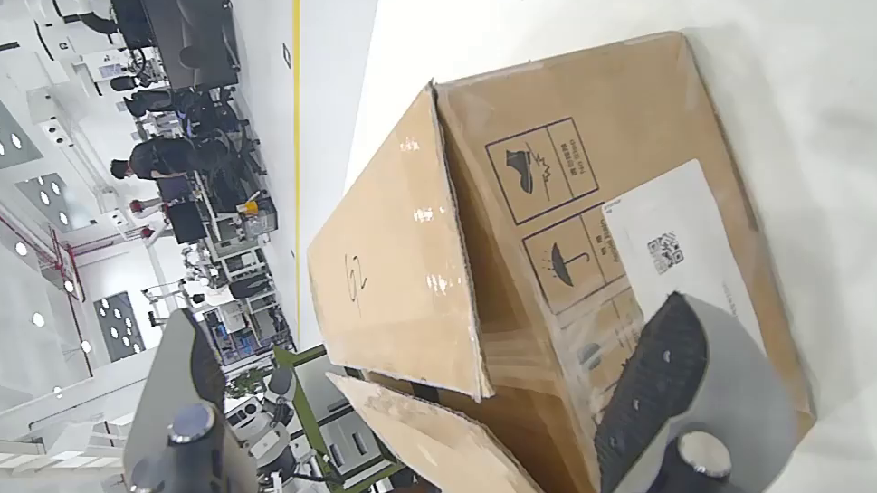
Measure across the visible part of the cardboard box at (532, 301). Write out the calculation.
Real span: about 24.2 cm
Endpoints: (356, 367), (754, 219)
Span in pixels = sqrt((754 - 356)^2 + (367 - 219)^2) = 425 px
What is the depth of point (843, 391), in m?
0.219
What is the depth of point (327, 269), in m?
0.317
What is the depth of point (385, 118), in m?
0.561
